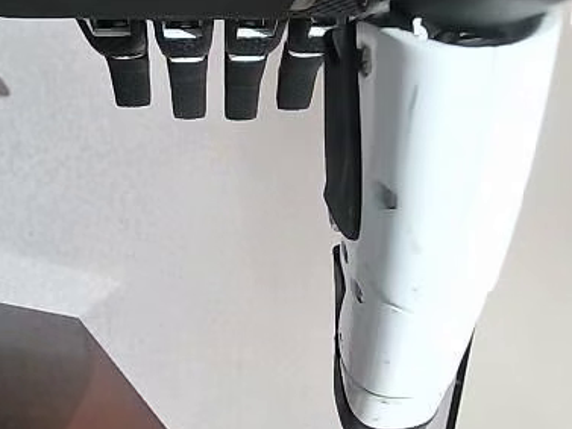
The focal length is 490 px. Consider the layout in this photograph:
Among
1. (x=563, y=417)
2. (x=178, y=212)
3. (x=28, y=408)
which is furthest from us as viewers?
(x=563, y=417)

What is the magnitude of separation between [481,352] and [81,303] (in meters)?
1.309

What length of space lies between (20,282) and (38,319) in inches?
2.19

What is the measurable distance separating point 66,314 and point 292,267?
50.2cm

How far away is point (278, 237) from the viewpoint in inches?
40.84

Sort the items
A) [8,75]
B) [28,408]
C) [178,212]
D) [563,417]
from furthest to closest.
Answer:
1. [563,417]
2. [178,212]
3. [8,75]
4. [28,408]

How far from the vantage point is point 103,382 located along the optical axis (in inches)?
22.18

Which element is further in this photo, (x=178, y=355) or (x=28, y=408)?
(x=178, y=355)

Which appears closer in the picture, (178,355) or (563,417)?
(178,355)

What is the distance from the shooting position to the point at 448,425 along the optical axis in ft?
5.401

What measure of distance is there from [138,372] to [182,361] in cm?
9.0

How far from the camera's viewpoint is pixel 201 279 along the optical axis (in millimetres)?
893

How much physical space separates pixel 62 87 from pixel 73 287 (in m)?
0.295

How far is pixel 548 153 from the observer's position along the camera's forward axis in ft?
5.318

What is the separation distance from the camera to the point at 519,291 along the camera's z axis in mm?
1600

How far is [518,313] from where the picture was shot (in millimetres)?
1591

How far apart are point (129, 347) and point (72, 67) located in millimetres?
455

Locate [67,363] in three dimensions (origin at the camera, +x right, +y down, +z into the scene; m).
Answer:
(-0.256, 0.173, 0.565)

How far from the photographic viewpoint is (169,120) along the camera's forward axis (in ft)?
2.583

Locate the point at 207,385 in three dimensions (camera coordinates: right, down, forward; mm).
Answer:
(-151, 314, 935)

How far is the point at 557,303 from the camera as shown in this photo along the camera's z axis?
1.518m

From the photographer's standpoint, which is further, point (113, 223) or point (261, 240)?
point (261, 240)

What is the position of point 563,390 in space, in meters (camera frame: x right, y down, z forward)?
(0.722, 0.455, 1.469)
